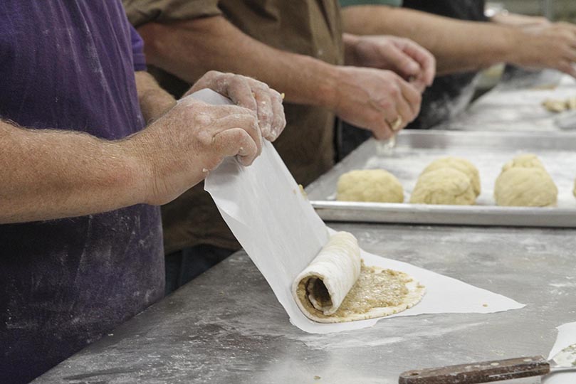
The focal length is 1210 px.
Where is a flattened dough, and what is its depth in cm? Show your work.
Position in the image: (352, 286)
Edge pixels: (295, 279), (423, 294)
Size in the image = √((423 - 295)² + (294 - 279)²) = 129 px
Real size ≈ 15.6 cm
Depth = focal length × real size / size in the image = 1210 × 15.6 / 129 = 146.3 cm
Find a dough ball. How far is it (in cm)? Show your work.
Position in the image: (369, 186)
Edge pixels: (338, 185), (403, 189)
Size in the image = √((403 - 338)² + (189 - 185)²) = 65 px
Real size ≈ 10.4 cm
Depth = focal length × real size / size in the image = 1210 × 10.4 / 65 = 193.6 cm
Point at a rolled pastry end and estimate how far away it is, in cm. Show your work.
Position in the image: (329, 276)
Edge pixels: (305, 313), (354, 237)
Size in the image = √((354 - 305)² + (313 - 237)²) = 90 px
Real size ≈ 10.9 cm
Depth = focal length × real size / size in the image = 1210 × 10.9 / 90 = 146.5 cm
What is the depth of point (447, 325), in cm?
139.3
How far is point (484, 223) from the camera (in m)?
1.78
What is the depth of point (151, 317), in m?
1.43
